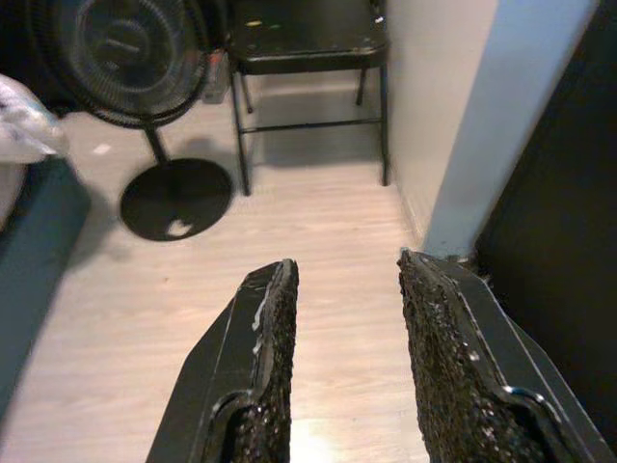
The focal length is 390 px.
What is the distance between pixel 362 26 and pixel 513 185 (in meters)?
0.506

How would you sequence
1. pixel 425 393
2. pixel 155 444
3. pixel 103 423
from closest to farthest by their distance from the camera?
pixel 155 444 < pixel 425 393 < pixel 103 423

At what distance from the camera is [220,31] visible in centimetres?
99.0

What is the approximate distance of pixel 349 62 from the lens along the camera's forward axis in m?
0.883

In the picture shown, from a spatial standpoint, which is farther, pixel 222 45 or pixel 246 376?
pixel 222 45

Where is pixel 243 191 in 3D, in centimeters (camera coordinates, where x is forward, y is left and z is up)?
(116.2, 19.4, 11.9)

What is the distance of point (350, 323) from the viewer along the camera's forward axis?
2.885ft

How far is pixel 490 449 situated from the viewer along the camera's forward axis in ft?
0.191

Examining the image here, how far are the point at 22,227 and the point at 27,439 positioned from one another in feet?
1.409

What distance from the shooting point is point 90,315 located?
936 millimetres

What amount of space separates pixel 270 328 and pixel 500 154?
0.777 meters

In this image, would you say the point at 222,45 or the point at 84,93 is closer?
the point at 84,93

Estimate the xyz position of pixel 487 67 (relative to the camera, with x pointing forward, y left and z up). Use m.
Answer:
(0.599, -0.273, 0.253)

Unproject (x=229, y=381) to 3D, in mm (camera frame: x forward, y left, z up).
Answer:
(63, 13, -24)

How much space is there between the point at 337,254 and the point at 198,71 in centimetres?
53.1

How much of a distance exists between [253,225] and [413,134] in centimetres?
47.8

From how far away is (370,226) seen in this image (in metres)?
1.049

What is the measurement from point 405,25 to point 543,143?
0.419m

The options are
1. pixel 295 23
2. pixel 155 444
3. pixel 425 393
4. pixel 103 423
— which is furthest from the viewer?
pixel 295 23

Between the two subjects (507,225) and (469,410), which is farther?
(507,225)

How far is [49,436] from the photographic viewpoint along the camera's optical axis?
79.1cm

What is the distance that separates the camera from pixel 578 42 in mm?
563

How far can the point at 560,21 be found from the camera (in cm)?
55.1
